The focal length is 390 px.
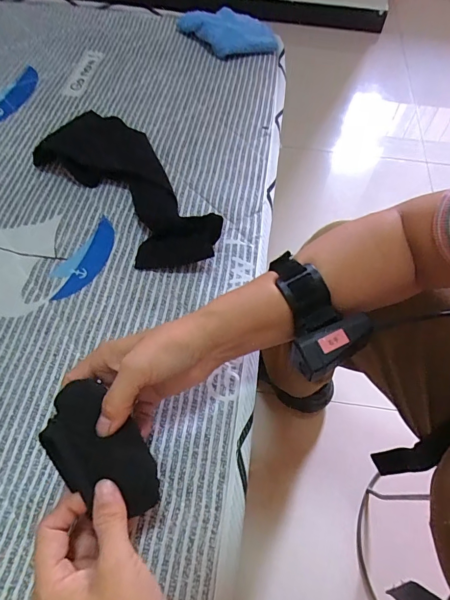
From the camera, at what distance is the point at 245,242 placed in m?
0.444

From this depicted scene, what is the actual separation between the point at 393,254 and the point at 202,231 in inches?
7.53

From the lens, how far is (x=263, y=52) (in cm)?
67.0

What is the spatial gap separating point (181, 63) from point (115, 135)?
0.231m

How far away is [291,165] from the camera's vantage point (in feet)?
4.370

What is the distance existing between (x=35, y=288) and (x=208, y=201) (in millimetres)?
221

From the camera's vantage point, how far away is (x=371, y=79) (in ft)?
5.781

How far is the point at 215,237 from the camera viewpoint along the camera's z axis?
0.409m

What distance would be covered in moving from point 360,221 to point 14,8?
2.642ft

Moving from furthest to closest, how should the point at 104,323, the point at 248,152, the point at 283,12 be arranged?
the point at 283,12 → the point at 248,152 → the point at 104,323

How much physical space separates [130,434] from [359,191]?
4.396 feet

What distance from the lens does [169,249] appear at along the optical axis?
0.425 metres

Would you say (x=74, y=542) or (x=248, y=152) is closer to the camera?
(x=74, y=542)

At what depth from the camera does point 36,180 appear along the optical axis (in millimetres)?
492

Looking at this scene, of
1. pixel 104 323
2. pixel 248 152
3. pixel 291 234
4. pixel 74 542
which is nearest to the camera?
pixel 74 542

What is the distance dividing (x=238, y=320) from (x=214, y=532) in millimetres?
169

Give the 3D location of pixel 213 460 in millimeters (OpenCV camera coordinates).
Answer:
(-9, 136, 330)

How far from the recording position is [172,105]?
0.578 m

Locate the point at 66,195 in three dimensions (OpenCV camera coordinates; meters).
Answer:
(-0.195, -0.129, 0.477)

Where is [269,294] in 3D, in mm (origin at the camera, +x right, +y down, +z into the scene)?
(36, -5, 310)

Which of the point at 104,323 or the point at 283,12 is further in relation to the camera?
the point at 283,12

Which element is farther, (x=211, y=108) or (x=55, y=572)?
(x=211, y=108)

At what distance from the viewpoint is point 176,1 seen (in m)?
1.902
